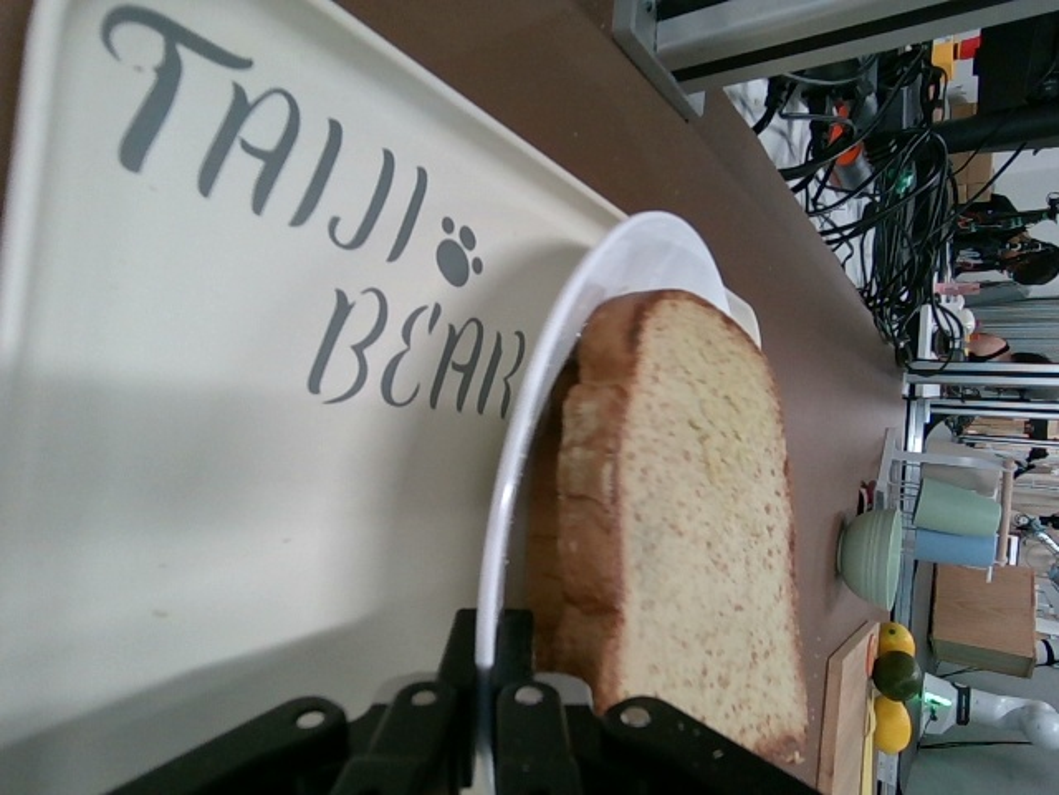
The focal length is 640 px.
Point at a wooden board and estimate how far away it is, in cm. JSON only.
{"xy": [848, 696], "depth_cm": 78.5}
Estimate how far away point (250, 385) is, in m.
0.138
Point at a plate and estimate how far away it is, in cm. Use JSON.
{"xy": [652, 252], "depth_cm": 20.2}
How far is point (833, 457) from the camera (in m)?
0.698
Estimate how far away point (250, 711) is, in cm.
14.0
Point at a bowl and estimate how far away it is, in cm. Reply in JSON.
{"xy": [869, 542], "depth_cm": 73.7}
